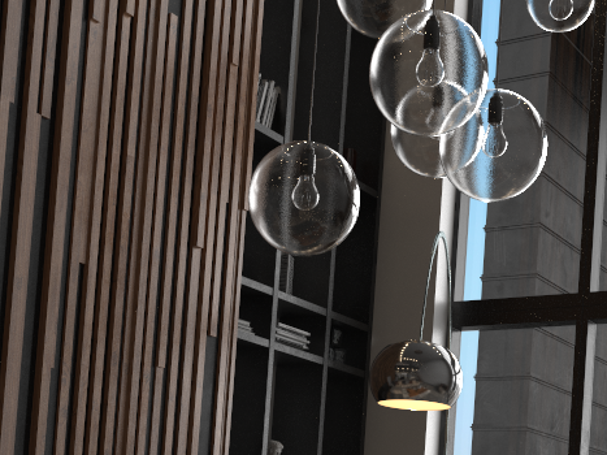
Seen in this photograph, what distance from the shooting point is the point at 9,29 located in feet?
15.4

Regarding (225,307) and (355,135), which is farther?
(355,135)

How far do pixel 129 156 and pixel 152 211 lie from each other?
0.26 meters

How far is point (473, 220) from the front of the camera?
23.1ft

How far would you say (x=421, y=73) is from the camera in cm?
230

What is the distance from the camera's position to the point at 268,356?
19.9ft

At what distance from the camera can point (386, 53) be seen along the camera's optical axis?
7.69 feet

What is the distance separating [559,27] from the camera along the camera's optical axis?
292cm

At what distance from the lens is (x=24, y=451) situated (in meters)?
4.47

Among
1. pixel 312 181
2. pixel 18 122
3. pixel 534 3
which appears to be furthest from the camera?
pixel 18 122

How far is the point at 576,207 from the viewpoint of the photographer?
6.68 m

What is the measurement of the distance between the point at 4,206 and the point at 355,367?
113 inches

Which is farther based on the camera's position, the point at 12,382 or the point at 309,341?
the point at 309,341

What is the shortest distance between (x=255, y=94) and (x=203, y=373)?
144cm

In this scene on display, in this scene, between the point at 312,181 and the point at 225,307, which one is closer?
the point at 312,181

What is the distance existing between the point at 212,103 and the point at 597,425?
2.68 metres

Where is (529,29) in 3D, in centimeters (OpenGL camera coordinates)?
(135, 115, -719)

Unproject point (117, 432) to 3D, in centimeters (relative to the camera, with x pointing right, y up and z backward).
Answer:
(-80, -87, -489)

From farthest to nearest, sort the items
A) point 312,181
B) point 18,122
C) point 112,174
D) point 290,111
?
1. point 290,111
2. point 112,174
3. point 18,122
4. point 312,181

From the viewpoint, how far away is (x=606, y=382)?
20.5ft

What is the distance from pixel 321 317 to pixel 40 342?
2.28 m

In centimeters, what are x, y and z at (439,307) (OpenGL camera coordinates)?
(80, -46, -678)

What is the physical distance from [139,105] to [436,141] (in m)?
2.56
